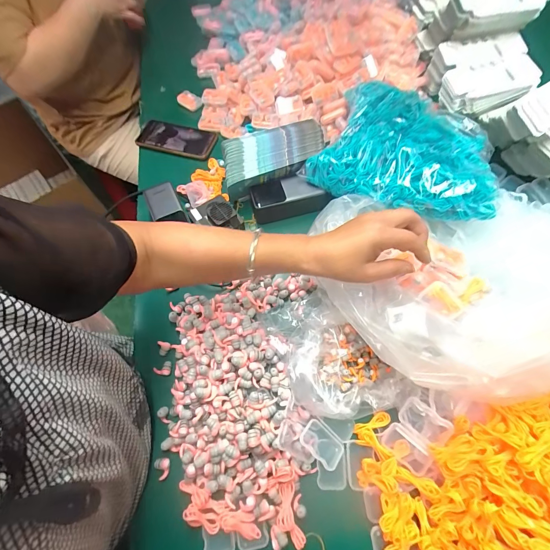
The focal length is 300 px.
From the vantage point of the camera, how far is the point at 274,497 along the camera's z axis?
37.6 centimetres

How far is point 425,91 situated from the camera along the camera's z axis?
2.177ft

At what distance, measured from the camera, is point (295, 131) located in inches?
21.21

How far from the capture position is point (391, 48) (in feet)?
2.098

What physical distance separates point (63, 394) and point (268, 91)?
0.619 m

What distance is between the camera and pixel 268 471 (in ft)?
1.243

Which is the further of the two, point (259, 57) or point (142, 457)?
point (259, 57)

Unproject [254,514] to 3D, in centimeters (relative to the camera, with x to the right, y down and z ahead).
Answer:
(-2.4, 28.7, 36.4)

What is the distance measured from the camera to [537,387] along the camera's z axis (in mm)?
293

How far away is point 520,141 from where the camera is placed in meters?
0.557

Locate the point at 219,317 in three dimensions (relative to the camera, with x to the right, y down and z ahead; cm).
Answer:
(-8.2, 6.2, 44.7)

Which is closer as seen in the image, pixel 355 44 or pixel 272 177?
pixel 272 177

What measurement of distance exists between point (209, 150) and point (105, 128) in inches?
18.90

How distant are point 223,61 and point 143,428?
0.761m

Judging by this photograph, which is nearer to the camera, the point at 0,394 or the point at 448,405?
the point at 0,394

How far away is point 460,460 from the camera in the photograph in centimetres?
33.6

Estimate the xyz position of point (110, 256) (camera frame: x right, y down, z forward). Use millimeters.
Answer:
(-142, -16, 263)

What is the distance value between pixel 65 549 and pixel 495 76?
899mm

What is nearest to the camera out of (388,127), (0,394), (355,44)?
(0,394)

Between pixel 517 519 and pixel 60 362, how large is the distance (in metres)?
0.461

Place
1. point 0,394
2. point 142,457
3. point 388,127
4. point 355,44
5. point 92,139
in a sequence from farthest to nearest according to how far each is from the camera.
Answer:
point 92,139 > point 355,44 > point 388,127 > point 142,457 > point 0,394

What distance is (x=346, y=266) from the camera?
1.007 feet

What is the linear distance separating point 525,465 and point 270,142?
0.540 m
